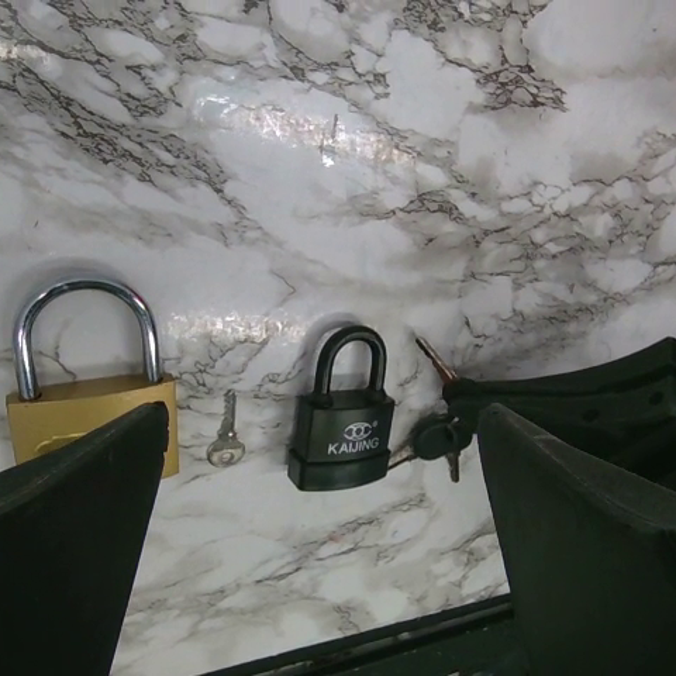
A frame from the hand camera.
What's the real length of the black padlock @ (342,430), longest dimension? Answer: About 8.8 centimeters
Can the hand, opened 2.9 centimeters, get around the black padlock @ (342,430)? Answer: Nope
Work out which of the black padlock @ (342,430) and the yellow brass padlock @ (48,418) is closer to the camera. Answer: The yellow brass padlock
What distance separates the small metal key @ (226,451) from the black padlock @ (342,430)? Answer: About 6.2 centimeters
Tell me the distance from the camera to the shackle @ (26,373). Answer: About 21.8 centimeters
